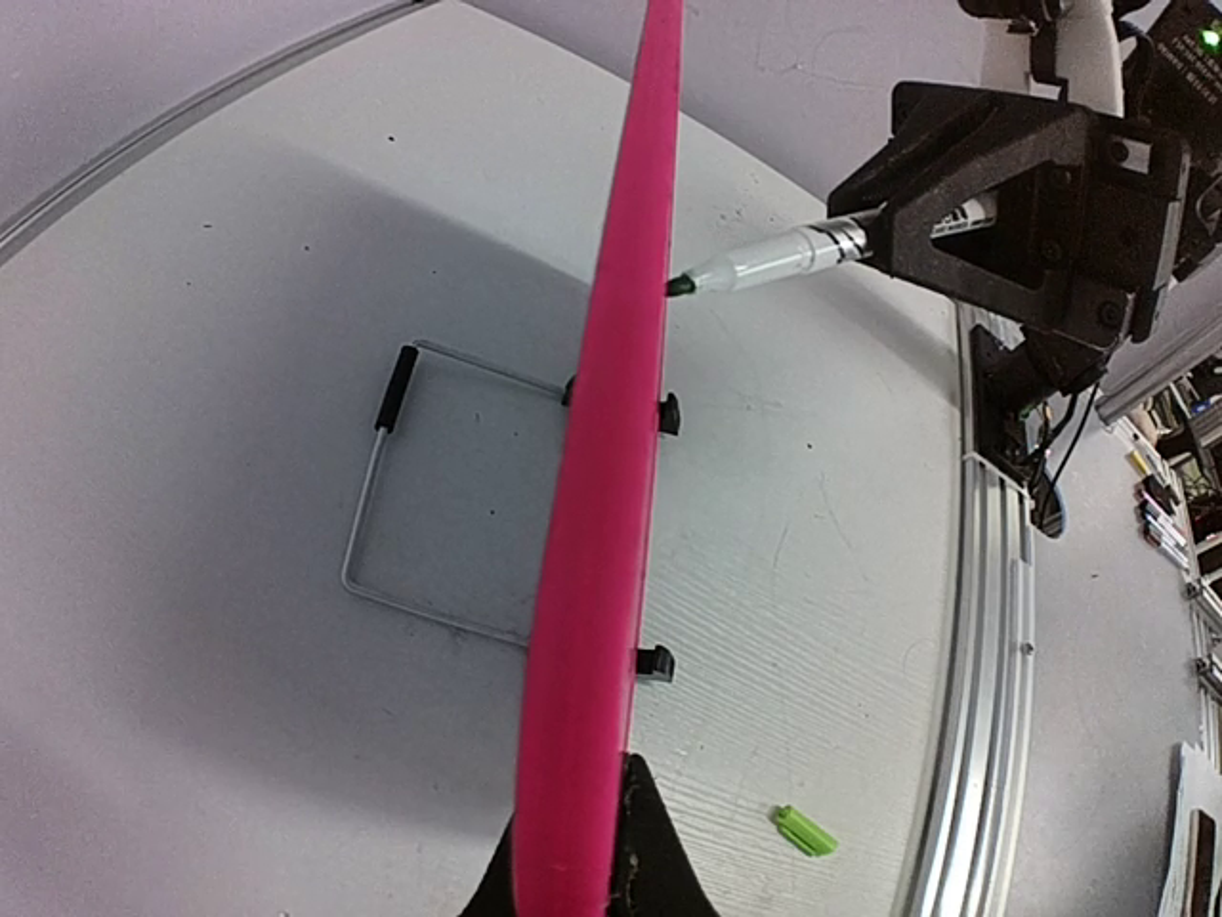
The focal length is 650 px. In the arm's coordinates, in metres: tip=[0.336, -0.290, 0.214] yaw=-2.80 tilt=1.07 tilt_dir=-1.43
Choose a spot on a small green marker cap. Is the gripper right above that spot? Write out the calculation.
Small green marker cap: at (804, 828)
Going straight down, the gripper lands at: (435, 803)
Gap right in the picture ~ 0.201 m
Gap up in the picture ~ -0.015 m
Picture right, in the arm's axes = (cos(yaw), sin(yaw)) = (cos(-2.80), sin(-2.80)) = (-0.942, -0.335)
Picture up, in the arm's axes = (-sin(yaw), cos(yaw)) = (0.335, -0.942)
Move = gap right * picture right + gap up * picture up = 0.201 * (-0.942, -0.335) + (-0.015) * (0.335, -0.942) = (-0.194, -0.053) m
New position = tip + move = (0.336, -0.290) + (-0.194, -0.053) = (0.142, -0.343) m
Distance to move = sqrt((-0.194)**2 + (-0.053)**2) = 0.201 m
Lined up (within 0.02 m)? 0.201 >= 0.02, so no
